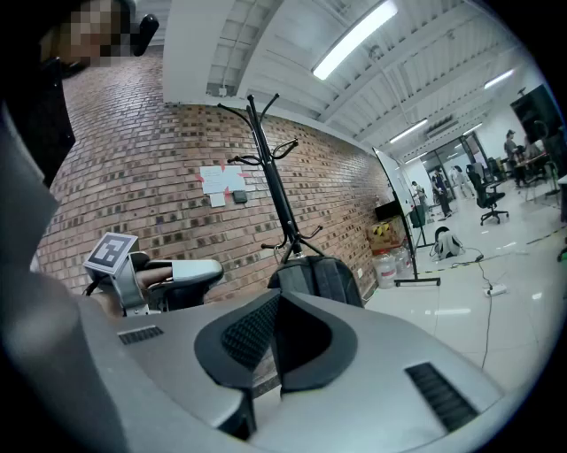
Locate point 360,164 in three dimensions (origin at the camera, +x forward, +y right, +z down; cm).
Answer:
(216.4, 142.1, -114.5)

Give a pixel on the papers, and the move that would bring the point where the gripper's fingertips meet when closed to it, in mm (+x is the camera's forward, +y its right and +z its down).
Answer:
(222, 181), offset (695, -388, -337)

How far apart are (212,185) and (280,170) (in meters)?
0.571

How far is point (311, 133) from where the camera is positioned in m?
1.535

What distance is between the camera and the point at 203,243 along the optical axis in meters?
0.664

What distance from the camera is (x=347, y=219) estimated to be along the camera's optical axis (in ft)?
4.713

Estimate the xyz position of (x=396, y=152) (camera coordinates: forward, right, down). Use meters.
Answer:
(2.796, 3.144, -2.039)

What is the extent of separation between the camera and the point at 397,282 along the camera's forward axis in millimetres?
1236

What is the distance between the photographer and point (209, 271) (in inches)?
6.14

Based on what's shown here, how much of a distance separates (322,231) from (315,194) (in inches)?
14.34

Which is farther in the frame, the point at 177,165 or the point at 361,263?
the point at 361,263

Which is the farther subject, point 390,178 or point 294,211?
point 390,178

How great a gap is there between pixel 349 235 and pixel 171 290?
152.0 centimetres

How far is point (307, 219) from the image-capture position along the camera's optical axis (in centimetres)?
110.5

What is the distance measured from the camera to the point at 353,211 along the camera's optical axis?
5.120 feet

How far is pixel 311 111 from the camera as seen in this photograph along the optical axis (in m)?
1.688

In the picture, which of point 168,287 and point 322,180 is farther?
point 322,180

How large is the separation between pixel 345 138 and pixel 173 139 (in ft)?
8.875
